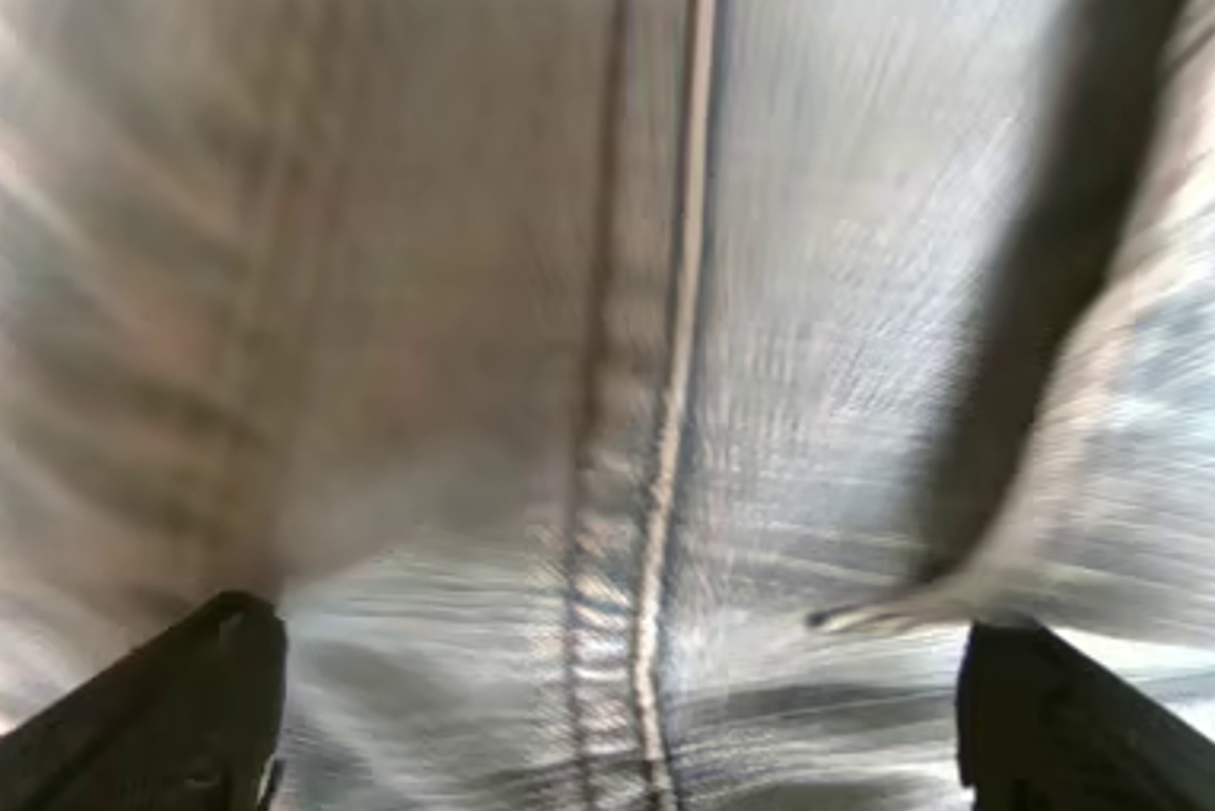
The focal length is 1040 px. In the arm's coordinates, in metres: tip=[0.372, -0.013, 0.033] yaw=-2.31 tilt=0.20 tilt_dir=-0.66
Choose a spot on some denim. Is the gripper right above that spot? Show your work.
Denim: at (545, 106)
Spot straight below the gripper: (628, 502)
Offset right in the image ≈ -0.010 m
Offset up in the image ≈ 0.048 m
Image right, in the arm's axes = (cos(yaw), sin(yaw)) = (cos(-2.31), sin(-2.31)) = (-0.674, -0.739)
Image up, in the arm's axes = (-sin(yaw), cos(yaw)) = (0.739, -0.674)
Move = offset right · image right + offset up · image up = -0.010 · (-0.674, -0.739) + 0.048 · (0.739, -0.674) = (0.042, -0.025) m
New position = tip + move = (0.372, -0.013) + (0.042, -0.025) = (0.414, -0.038) m
Distance to move = √(0.042² + (-0.025)²) = 0.049 m
Lined up (within 0.02 m)? 0.049 ≥ 0.02, so no
